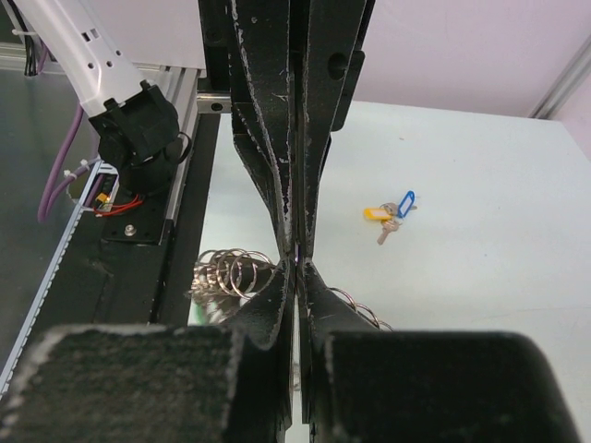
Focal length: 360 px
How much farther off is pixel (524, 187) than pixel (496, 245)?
0.085 metres
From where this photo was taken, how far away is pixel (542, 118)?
0.797 metres
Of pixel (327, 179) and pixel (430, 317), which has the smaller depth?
pixel (430, 317)
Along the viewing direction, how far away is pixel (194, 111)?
0.633 metres
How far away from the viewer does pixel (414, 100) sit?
0.781 metres
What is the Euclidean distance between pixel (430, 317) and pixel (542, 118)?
0.620 metres
